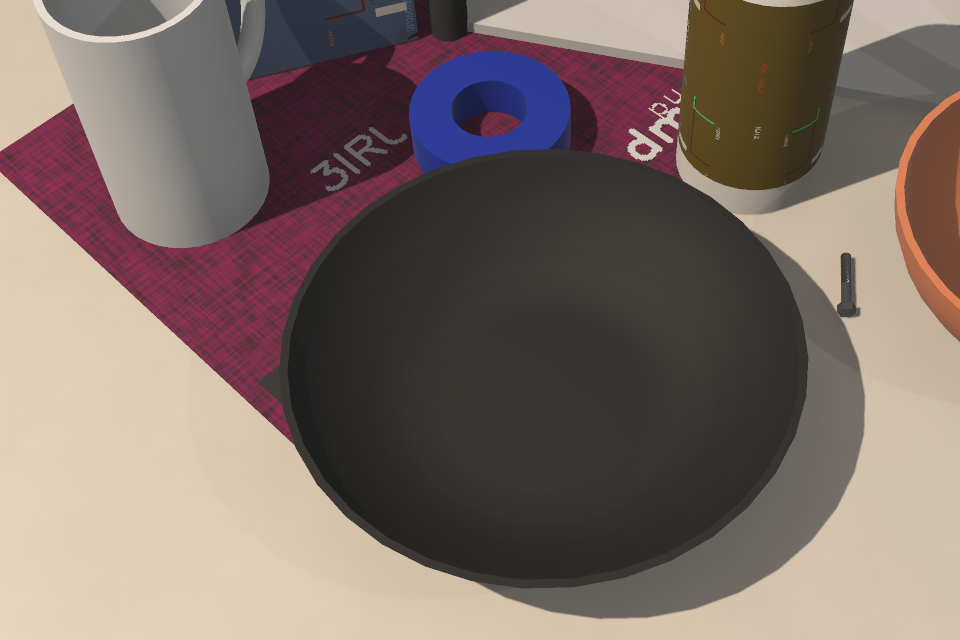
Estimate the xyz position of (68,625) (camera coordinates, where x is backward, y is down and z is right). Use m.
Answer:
(-0.499, 0.105, -0.142)

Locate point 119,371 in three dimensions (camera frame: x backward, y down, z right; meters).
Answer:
(-0.559, 0.020, -0.139)

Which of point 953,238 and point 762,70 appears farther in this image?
point 953,238

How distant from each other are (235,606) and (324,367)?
9.0cm

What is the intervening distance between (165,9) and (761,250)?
0.249 m

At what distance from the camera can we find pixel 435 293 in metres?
0.560

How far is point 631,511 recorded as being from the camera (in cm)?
50.3

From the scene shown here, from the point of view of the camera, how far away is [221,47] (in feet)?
1.743

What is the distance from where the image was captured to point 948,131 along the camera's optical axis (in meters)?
0.556

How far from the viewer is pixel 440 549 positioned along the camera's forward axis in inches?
18.95

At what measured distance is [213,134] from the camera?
0.550m

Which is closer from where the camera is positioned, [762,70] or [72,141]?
[762,70]

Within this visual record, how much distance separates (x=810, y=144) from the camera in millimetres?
563

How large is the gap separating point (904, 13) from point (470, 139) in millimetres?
207

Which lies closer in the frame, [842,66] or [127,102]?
[127,102]

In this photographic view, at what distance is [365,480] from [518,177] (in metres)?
0.138

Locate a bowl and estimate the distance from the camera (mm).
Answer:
(543, 368), 544 mm

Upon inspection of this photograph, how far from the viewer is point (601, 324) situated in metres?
0.554
